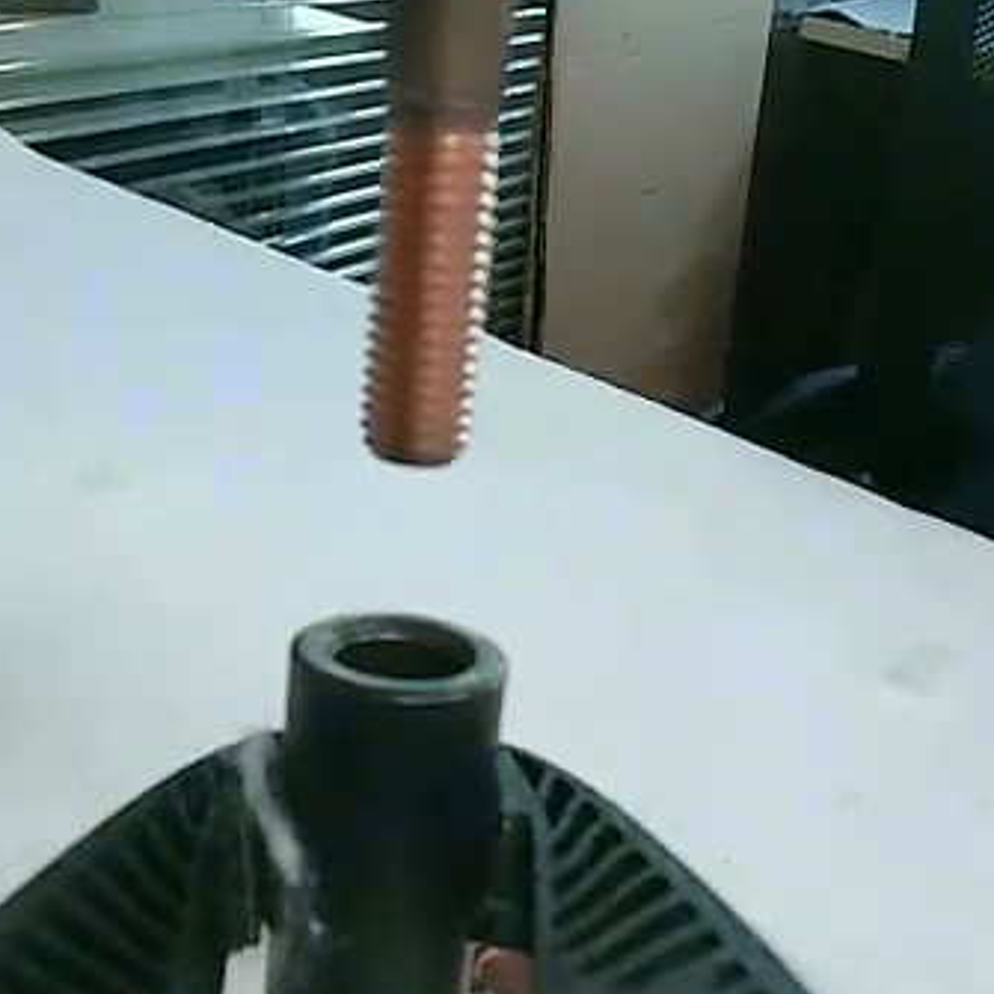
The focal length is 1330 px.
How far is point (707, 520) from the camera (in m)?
0.444
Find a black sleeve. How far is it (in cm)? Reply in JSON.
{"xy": [390, 826], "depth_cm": 11.8}
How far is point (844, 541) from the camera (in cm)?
44.5
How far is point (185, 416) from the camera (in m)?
0.458
